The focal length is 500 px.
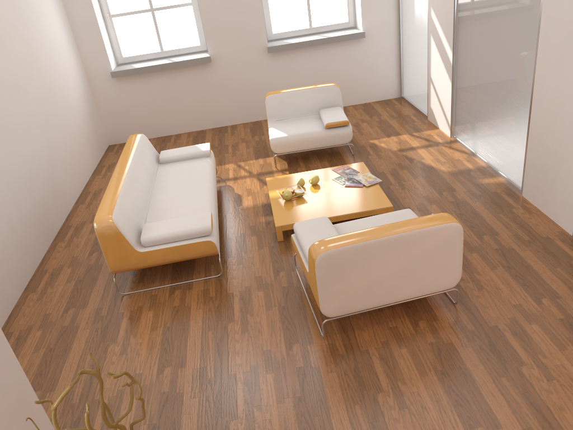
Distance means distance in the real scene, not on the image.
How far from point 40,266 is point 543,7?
452 centimetres

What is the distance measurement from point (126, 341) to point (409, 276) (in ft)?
6.23

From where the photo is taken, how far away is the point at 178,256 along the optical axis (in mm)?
3708

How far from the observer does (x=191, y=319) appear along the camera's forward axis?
3437mm

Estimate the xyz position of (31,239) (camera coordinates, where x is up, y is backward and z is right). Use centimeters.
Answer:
(-21, -432, -222)

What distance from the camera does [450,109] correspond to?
553 cm

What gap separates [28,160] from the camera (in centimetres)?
453

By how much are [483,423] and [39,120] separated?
15.2 ft

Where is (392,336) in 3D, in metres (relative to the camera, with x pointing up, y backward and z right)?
(-0.74, -3.04, 0.65)

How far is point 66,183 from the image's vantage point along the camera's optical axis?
532cm

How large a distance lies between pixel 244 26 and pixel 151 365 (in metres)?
4.89

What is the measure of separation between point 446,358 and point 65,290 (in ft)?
9.56

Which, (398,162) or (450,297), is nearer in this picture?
(450,297)

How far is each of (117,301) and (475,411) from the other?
2.57 meters

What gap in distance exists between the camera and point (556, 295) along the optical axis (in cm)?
316

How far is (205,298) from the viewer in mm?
3629

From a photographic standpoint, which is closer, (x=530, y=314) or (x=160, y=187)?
(x=530, y=314)

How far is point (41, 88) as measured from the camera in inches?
200

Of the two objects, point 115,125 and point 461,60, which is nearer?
point 461,60

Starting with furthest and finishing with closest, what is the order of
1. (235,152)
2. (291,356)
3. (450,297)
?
(235,152) > (450,297) > (291,356)

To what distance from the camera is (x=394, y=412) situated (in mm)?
2559

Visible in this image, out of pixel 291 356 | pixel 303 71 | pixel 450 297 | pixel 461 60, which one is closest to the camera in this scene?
pixel 291 356

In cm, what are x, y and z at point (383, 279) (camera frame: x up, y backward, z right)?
(-38, -294, 58)
